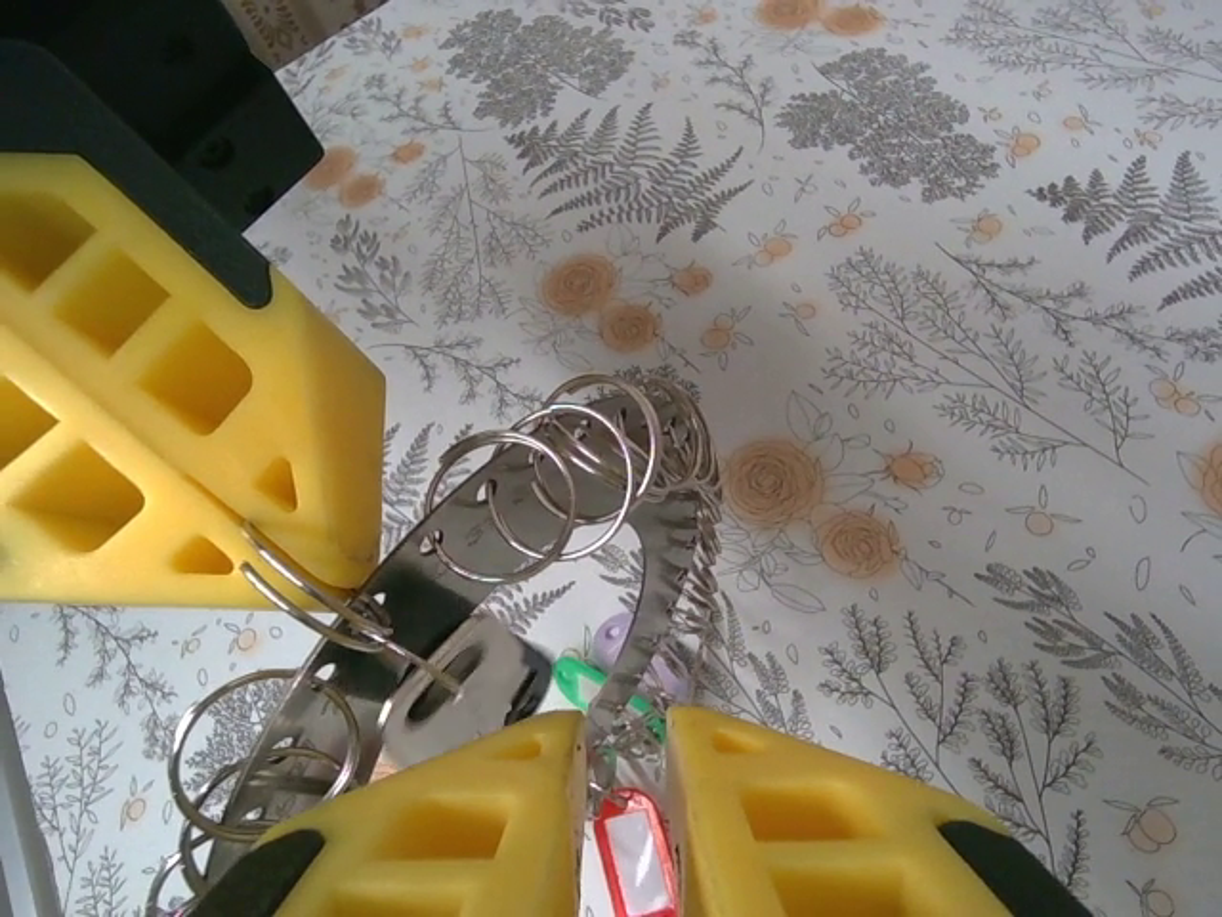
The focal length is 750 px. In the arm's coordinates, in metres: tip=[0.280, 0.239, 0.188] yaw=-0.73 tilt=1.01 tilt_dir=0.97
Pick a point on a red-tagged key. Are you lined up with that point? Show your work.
Red-tagged key: at (634, 866)
Where the gripper would land if lowered vertically: (729, 850)
Gap right in the image ≈ -0.030 m
Gap up in the image ≈ -0.004 m
Image right, in the arm's axes = (cos(yaw), sin(yaw)) = (cos(-0.73), sin(-0.73)) = (0.745, -0.667)
Image up, in the arm's axes = (-sin(yaw), cos(yaw)) = (0.667, 0.745)
Move = gap right * image right + gap up * image up = -0.030 * (0.745, -0.667) + (-0.004) * (0.667, 0.745) = (-0.025, 0.017) m
Target = tip + move = (0.280, 0.239) + (-0.025, 0.017) = (0.255, 0.256) m
Length of the move = sqrt((-0.025)^2 + 0.017^2) = 0.030 m
Lined up (within 0.02 m)? 0.030 >= 0.02, so no
